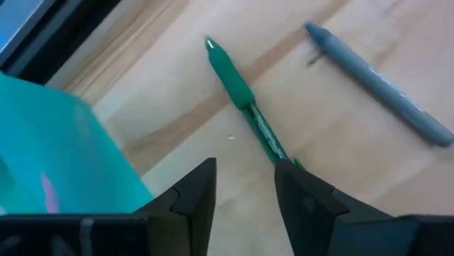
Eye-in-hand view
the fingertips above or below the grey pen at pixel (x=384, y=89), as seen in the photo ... Below.
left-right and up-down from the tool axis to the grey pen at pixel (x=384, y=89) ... Right by 68 mm / up by 35 mm.
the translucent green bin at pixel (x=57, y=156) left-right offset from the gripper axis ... Left by 90 mm.
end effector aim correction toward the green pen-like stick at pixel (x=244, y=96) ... Left by 1 mm / up by 29 mm.
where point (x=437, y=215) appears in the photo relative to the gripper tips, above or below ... Below.
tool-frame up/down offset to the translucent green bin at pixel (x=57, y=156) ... Up by 7 mm.
